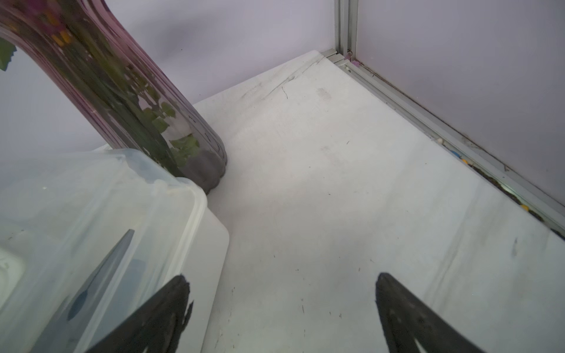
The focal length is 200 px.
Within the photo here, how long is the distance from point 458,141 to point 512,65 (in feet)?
0.284

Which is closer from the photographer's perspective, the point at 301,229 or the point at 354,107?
the point at 301,229

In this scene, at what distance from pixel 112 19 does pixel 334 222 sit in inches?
10.45

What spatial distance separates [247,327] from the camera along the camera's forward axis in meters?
0.167

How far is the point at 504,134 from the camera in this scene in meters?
0.231

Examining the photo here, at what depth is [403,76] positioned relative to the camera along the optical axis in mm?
333

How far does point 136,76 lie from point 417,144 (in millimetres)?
309

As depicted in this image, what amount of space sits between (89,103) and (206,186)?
133 millimetres

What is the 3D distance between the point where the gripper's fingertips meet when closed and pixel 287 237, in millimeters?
111

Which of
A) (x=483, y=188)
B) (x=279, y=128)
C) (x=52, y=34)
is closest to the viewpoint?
(x=52, y=34)

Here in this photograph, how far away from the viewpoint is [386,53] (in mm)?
345

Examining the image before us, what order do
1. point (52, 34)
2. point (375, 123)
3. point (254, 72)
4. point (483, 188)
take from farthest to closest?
point (254, 72), point (375, 123), point (483, 188), point (52, 34)

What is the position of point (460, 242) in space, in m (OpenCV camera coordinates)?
(0.157, 0.056, 0.170)

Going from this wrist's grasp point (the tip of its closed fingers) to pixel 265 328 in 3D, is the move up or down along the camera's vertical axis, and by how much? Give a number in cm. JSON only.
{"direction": "down", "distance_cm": 7.0}

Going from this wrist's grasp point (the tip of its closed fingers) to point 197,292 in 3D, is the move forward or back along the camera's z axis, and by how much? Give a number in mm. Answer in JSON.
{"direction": "forward", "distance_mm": 69}

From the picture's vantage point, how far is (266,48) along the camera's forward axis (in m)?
0.419

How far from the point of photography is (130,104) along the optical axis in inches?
7.35

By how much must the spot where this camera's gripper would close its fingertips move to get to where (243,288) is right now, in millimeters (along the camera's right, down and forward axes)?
(-33, 50, 90)

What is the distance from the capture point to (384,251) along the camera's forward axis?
17.8 centimetres

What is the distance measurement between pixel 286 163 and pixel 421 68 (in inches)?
9.66

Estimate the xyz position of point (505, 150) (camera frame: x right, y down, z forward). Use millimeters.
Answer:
(271, -24, 235)

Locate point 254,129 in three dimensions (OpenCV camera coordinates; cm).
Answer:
(-3.8, -6.4, 31.6)

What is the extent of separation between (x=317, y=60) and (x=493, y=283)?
39.2cm

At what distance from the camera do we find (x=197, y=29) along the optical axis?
35.7 centimetres

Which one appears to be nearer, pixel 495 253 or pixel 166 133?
pixel 495 253

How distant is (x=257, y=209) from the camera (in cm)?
23.2
